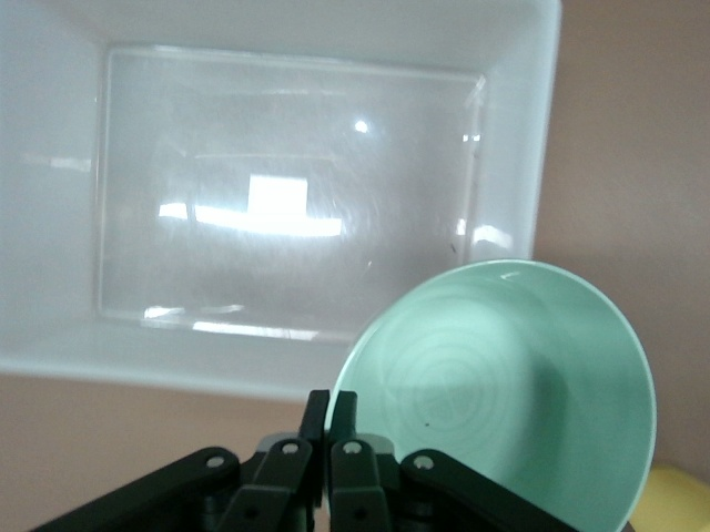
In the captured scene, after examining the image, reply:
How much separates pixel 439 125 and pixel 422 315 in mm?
193

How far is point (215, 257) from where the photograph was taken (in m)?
0.339

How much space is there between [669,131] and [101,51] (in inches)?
17.09

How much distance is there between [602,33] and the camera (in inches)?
12.50

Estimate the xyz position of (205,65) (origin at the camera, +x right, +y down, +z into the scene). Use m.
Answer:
(-0.117, -0.157, 0.326)

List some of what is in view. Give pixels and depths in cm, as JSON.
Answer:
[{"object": "bowl", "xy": [523, 389], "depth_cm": 19.1}]

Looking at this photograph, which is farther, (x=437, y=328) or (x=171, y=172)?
(x=171, y=172)

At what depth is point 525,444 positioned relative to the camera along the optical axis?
0.188 metres

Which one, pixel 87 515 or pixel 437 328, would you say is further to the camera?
pixel 437 328

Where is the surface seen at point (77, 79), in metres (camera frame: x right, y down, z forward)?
(-0.202, -0.138, 0.306)

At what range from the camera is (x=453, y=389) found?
0.194 meters

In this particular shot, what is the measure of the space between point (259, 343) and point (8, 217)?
0.600 ft

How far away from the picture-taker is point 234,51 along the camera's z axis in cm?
32.5

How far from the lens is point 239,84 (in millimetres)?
327

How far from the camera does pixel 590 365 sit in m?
0.171

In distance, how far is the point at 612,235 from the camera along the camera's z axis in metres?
0.329

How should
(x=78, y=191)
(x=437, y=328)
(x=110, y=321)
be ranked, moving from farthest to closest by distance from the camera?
(x=110, y=321) > (x=78, y=191) > (x=437, y=328)

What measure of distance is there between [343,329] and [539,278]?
0.669 ft
